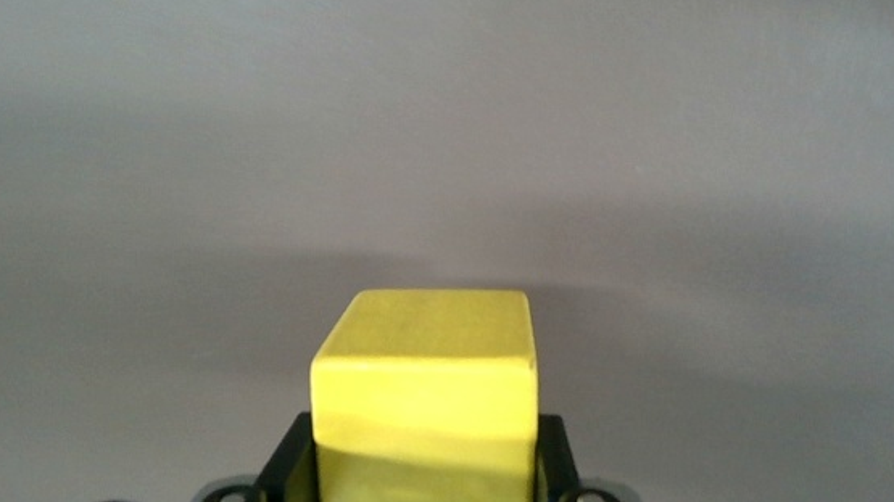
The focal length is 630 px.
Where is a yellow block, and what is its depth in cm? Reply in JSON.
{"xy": [422, 374], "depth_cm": 13.7}
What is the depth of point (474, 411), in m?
0.14
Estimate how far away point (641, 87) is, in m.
0.23
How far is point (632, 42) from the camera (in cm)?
22.6
